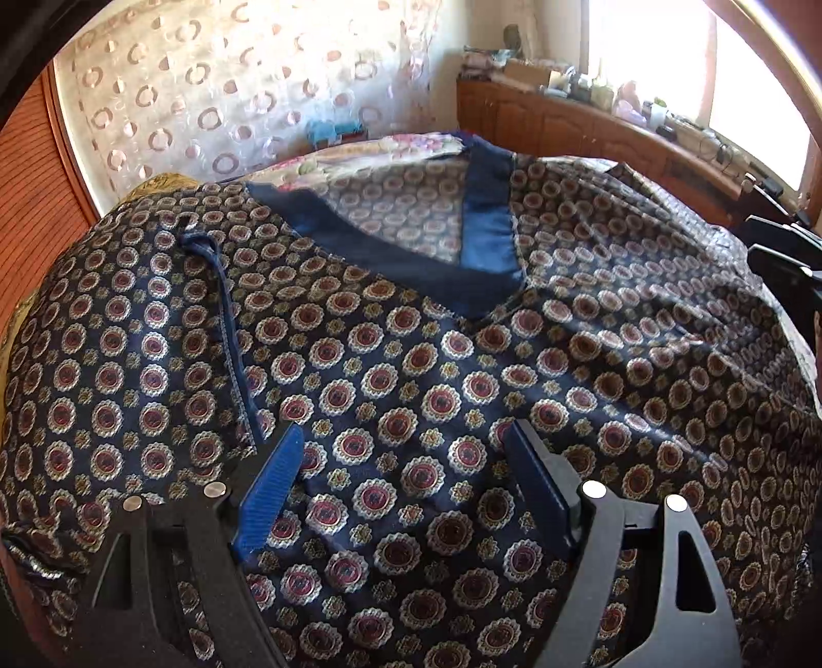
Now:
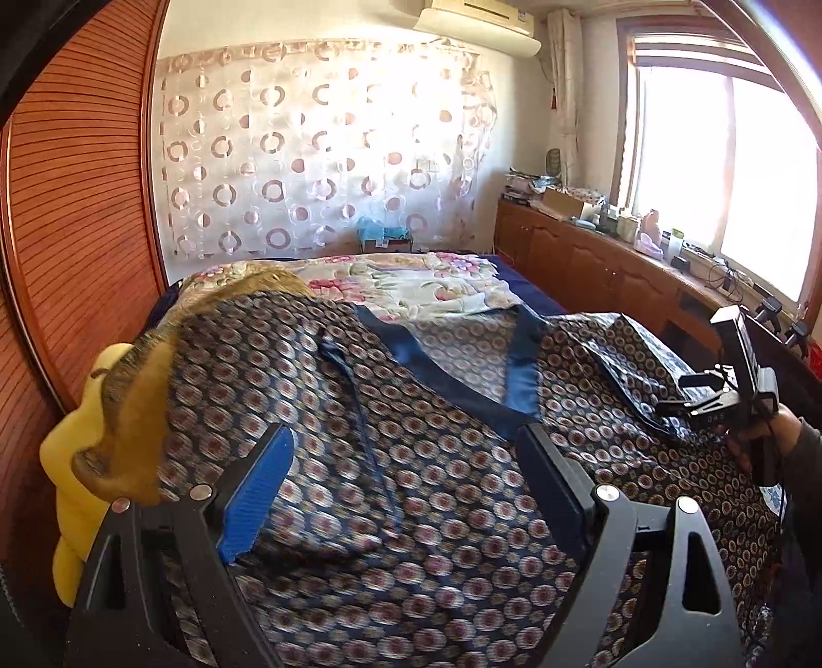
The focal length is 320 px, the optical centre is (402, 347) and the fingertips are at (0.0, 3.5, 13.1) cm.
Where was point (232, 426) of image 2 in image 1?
[42, 384]
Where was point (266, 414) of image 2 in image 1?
[86, 354]
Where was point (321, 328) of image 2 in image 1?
[189, 217]
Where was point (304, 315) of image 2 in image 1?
[170, 210]
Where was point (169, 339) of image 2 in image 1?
[30, 301]
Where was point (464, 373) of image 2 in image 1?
[398, 229]
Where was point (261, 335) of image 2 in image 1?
[100, 251]
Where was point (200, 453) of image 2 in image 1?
[17, 433]
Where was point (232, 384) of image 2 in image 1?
[52, 327]
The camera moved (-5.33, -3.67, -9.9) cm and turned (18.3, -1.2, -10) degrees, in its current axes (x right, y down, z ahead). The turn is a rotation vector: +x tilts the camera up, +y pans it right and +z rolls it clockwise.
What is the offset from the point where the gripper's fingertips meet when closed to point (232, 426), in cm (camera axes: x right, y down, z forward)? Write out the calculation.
In image 1: (42, 384)
Lens distortion: too large to triangulate
Depth ≈ 16.5 cm
Right of the camera ≈ -10.0 cm
Down from the camera ≈ 4.6 cm
Offset = (right, down, depth) - fingertips = (-10.0, 4.6, 16.5) - (0.0, 3.5, 13.1) = (-10.0, 1.1, 3.4) cm
Between the fingers? no
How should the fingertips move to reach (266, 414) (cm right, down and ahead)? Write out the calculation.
In image 1: (86, 354)
Lens distortion: too large to triangulate
Depth ≈ 18.9 cm
Right of the camera ≈ -8.7 cm
Down from the camera ≈ 4.3 cm
Offset = (right, down, depth) - fingertips = (-8.7, 4.3, 18.9) - (0.0, 3.5, 13.1) = (-8.7, 0.8, 5.8) cm
Between the fingers? no
